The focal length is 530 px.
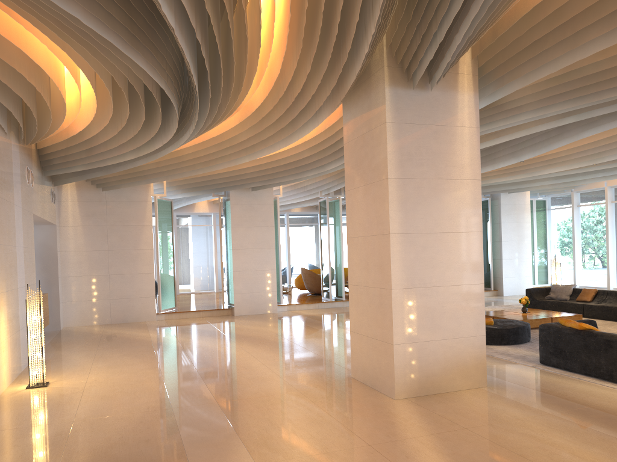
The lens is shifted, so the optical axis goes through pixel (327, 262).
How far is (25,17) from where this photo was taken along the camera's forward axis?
4886mm

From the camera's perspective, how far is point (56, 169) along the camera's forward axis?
1105 centimetres

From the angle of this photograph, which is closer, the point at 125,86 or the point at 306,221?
the point at 125,86

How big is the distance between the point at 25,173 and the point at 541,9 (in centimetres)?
841

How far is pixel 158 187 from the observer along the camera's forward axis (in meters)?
15.7

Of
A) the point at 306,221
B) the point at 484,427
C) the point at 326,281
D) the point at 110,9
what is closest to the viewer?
the point at 110,9

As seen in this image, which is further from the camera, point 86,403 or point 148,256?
point 148,256

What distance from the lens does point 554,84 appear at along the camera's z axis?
272 inches

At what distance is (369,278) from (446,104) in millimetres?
2241

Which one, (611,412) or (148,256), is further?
(148,256)

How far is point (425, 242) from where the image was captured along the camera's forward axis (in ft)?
20.2

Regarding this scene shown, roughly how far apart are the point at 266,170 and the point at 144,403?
794cm

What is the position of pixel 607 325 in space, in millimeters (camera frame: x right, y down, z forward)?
(5673, 1297, 10824)

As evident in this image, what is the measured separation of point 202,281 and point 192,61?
57.7ft

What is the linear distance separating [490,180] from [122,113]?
10325 millimetres

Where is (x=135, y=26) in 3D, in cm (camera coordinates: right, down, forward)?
(-169, -209, 473)

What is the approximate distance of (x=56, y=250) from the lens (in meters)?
13.1

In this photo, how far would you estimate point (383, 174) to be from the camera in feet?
19.9

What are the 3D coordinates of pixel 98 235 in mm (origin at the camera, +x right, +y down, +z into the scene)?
(-5996, -691, 14022)

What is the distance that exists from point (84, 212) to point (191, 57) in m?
10.1

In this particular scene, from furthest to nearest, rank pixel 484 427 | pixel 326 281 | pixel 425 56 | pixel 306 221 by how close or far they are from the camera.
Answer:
pixel 306 221, pixel 326 281, pixel 425 56, pixel 484 427

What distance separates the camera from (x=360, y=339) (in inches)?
271

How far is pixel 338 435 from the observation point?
493 centimetres
